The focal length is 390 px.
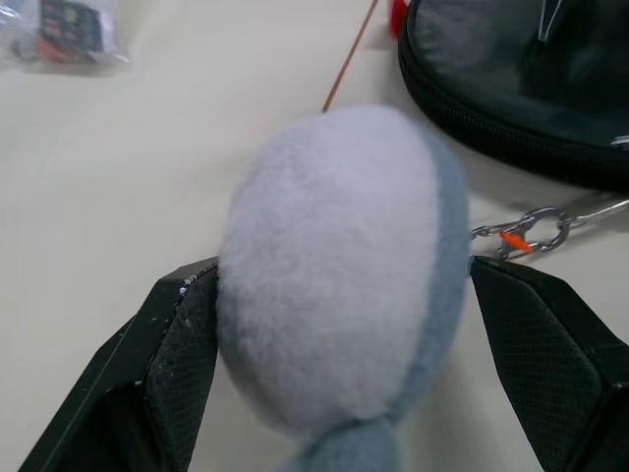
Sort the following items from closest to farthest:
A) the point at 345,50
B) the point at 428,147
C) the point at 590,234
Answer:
the point at 428,147 → the point at 590,234 → the point at 345,50

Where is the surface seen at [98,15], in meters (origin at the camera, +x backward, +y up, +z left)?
(-0.259, 0.152, 0.146)

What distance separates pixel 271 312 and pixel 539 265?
3.72 inches

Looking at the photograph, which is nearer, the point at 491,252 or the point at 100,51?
the point at 491,252

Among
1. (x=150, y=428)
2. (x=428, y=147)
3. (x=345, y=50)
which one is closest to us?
(x=150, y=428)

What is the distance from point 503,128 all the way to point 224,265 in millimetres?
110

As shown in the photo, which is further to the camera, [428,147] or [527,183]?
[527,183]

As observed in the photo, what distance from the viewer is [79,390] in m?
0.057

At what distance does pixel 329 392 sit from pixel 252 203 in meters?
0.042

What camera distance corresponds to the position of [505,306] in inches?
3.25

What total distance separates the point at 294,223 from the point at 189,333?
0.093 ft

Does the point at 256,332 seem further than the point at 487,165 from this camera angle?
No

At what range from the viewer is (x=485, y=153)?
0.493 ft

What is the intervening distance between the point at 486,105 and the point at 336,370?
122 millimetres

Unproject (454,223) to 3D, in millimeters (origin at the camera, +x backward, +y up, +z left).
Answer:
(-83, 3, -30)

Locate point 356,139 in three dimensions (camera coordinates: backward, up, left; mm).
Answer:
(-83, 21, -9)

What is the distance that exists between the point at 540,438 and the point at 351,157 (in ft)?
0.211

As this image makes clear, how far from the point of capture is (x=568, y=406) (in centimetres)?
6.3

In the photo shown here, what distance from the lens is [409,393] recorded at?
0.071 metres

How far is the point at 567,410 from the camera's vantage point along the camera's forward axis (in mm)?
63

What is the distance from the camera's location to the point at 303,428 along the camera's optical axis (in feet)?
0.237

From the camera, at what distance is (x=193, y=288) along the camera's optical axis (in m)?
0.074

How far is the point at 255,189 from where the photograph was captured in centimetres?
8.7
